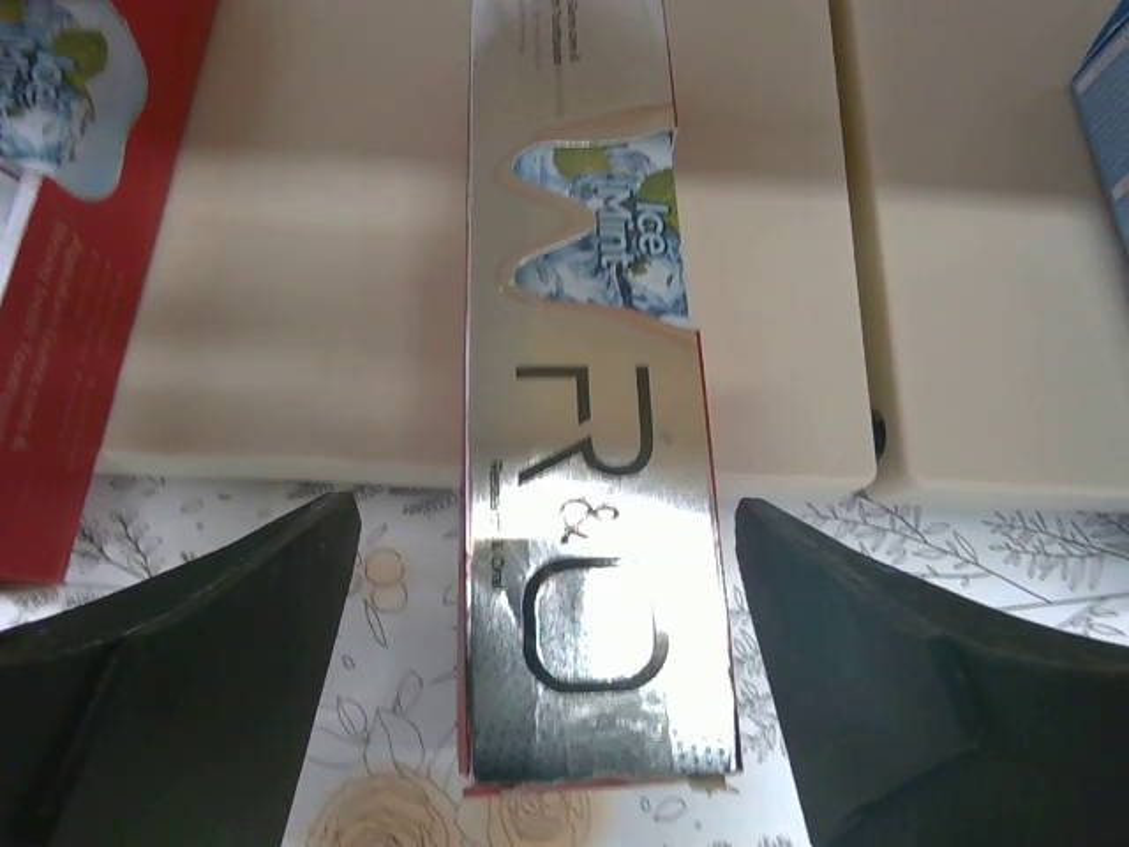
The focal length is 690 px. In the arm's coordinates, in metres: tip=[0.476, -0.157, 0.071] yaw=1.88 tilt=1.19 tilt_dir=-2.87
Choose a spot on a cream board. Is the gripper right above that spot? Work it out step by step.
Cream board: at (295, 352)
Going straight down, the gripper lands at: (544, 513)
Error right in the picture ~ -0.063 m
Error up in the picture ~ 0.045 m
Picture right, in the arm's axes = (cos(yaw), sin(yaw)) = (cos(1.88), sin(1.88)) = (-0.304, 0.953)
Picture up, in the arm's axes = (-sin(yaw), cos(yaw)) = (-0.953, -0.304)
Move = error right * picture right + error up * picture up = -0.063 * (-0.304, 0.953) + 0.045 * (-0.953, -0.304) = (-0.024, -0.074) m
New position = tip + move = (0.476, -0.157) + (-0.024, -0.074) = (0.452, -0.231) m
Distance to move = sqrt((-0.024)**2 + (-0.074)**2) = 0.078 m
Lined up (within 0.02 m)? 0.078 >= 0.02, so no
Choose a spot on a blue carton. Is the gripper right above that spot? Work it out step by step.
Blue carton: at (1099, 83)
Going straight down, the gripper lands at: (544, 513)
Error right in the picture ~ 0.164 m
Error up in the picture ~ 0.131 m
Picture right, in the arm's axes = (cos(yaw), sin(yaw)) = (cos(1.88), sin(1.88)) = (-0.304, 0.953)
Picture up, in the arm's axes = (-sin(yaw), cos(yaw)) = (-0.953, -0.304)
Move = error right * picture right + error up * picture up = 0.164 * (-0.304, 0.953) + 0.131 * (-0.953, -0.304) = (-0.175, 0.116) m
New position = tip + move = (0.476, -0.157) + (-0.175, 0.116) = (0.301, -0.041) m
Distance to move = sqrt((-0.175)**2 + 0.116**2) = 0.210 m
Lined up (within 0.02 m)? 0.210 >= 0.02, so no
